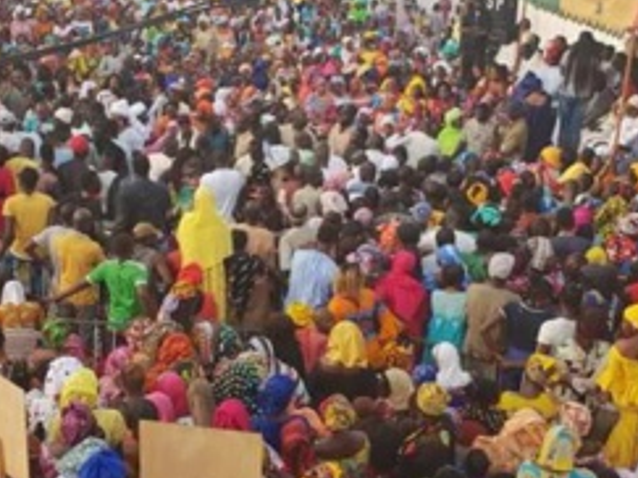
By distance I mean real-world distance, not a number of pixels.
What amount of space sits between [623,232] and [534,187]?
1010mm

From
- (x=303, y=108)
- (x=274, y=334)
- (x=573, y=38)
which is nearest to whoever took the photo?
(x=274, y=334)

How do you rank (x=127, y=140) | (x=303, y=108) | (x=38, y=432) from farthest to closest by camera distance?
(x=303, y=108), (x=127, y=140), (x=38, y=432)

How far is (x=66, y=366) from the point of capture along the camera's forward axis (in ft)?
20.9

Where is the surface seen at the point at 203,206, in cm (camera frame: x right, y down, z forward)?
(-76, -22, 867)

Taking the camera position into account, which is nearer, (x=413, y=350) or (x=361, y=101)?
(x=413, y=350)

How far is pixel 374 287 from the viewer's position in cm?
830

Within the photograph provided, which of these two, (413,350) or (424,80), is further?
(424,80)

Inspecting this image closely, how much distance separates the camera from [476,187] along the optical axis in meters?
10.2

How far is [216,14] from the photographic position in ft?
81.4

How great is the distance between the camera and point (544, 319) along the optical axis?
7847 mm

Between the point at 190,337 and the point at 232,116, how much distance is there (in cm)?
785

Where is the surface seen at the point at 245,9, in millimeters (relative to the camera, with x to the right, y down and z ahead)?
(-1402, -4355, 25025)

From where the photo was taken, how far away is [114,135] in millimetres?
11786

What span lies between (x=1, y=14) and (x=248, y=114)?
1033 centimetres

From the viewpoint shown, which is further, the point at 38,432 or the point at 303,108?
the point at 303,108

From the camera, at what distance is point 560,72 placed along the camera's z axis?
15823 millimetres

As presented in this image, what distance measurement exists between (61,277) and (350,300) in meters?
1.97

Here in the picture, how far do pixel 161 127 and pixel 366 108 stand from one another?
3.13 meters

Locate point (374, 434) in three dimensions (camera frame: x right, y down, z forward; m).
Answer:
(0.25, 0.89, 5.98)

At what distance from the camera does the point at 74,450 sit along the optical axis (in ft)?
18.5

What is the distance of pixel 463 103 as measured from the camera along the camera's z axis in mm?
15723

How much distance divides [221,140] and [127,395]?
6.42m
